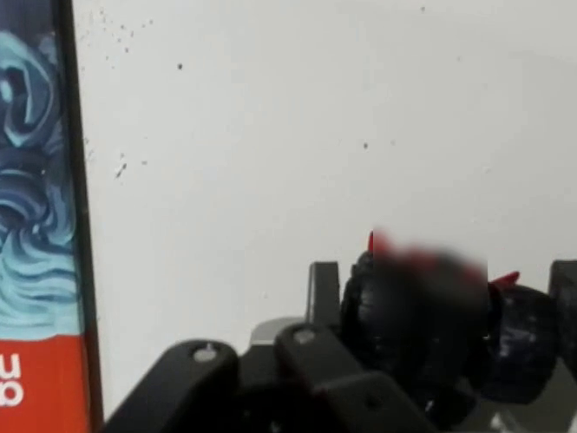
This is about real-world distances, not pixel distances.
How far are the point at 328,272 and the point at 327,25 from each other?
92 millimetres

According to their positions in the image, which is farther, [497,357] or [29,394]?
[29,394]

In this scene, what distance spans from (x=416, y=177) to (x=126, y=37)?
0.344 ft

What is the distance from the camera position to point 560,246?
20.9 centimetres

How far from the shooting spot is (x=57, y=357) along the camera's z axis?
8.49 inches

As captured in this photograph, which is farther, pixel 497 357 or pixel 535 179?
pixel 535 179

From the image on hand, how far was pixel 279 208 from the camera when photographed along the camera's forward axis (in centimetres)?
21.4

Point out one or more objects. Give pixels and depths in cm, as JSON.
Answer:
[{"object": "car", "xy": [437, 337], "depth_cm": 14.8}]

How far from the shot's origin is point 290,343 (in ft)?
0.394

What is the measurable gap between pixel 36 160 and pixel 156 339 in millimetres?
71

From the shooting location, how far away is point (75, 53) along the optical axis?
21.3 centimetres

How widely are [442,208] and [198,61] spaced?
0.094 meters

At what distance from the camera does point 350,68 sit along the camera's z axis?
20.7cm

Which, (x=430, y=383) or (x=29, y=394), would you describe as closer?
(x=430, y=383)

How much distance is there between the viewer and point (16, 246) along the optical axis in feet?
0.695

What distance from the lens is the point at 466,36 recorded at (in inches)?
7.99

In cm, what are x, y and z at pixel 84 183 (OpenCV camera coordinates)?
(-6.8, -1.1, 21.8)

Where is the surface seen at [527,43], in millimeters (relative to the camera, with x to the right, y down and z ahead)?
(78, -56, 202)
